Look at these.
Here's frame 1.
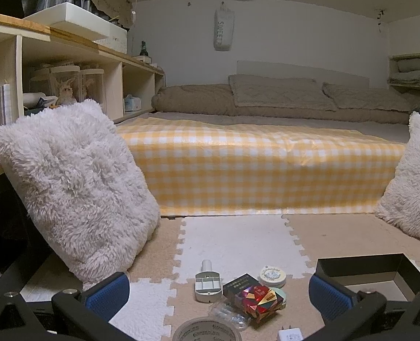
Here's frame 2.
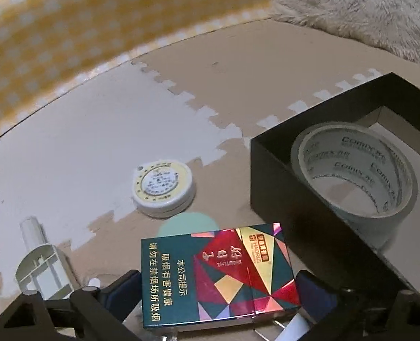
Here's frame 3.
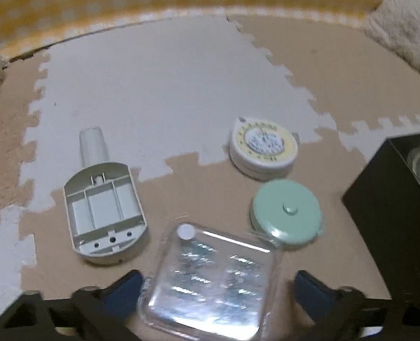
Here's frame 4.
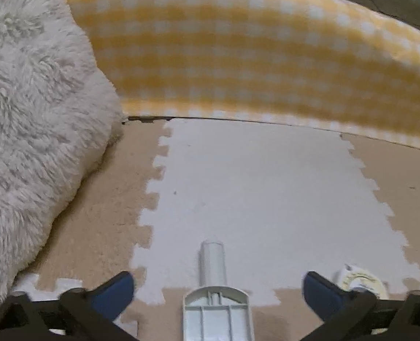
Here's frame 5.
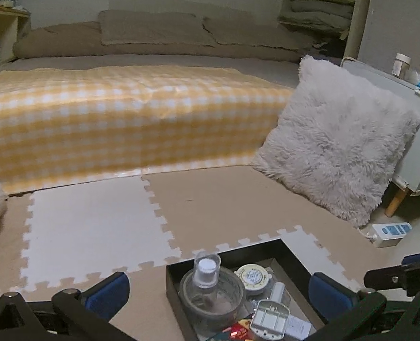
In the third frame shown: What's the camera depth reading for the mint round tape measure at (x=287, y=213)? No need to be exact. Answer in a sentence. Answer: The mint round tape measure at (x=287, y=213) lies at roughly 17 cm from the camera.
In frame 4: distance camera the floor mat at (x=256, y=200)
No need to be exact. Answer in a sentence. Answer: Relative to the camera, the floor mat at (x=256, y=200) sits at a depth of 28 cm.
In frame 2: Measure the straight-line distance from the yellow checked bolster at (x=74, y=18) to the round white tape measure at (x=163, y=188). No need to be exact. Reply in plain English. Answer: Straight-line distance, the yellow checked bolster at (x=74, y=18) to the round white tape measure at (x=163, y=188): 31 cm.
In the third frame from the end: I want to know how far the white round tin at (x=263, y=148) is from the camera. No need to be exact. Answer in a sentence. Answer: The white round tin at (x=263, y=148) appears at a camera distance of 19 cm.
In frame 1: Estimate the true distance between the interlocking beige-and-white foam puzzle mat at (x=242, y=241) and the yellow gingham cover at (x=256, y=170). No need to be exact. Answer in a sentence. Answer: In the real scene, the interlocking beige-and-white foam puzzle mat at (x=242, y=241) and the yellow gingham cover at (x=256, y=170) are separated by 19 cm, point to point.
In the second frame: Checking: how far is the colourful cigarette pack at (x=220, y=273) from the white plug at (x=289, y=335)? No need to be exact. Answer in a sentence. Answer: The estimated distance from the white plug at (x=289, y=335) to the colourful cigarette pack at (x=220, y=273) is 5 cm.
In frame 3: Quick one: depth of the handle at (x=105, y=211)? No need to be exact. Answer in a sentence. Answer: As far as I can tell, the handle at (x=105, y=211) is 16 cm from the camera.
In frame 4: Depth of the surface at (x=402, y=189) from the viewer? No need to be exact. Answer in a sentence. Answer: The surface at (x=402, y=189) has a depth from the camera of 32 cm.
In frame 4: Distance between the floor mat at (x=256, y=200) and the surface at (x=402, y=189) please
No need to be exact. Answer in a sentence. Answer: The 3D distance between the floor mat at (x=256, y=200) and the surface at (x=402, y=189) comes to 23 cm.
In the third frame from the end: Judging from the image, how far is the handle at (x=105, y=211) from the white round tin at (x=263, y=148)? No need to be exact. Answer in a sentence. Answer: The distance separating the handle at (x=105, y=211) and the white round tin at (x=263, y=148) is roughly 12 cm.
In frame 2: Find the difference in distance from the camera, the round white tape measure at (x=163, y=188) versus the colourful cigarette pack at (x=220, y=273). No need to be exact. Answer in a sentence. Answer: The front-to-back separation from the colourful cigarette pack at (x=220, y=273) back to the round white tape measure at (x=163, y=188) is 8 cm.
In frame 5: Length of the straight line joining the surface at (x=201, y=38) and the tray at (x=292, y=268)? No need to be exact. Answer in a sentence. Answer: From the surface at (x=201, y=38) to the tray at (x=292, y=268) it is 164 cm.
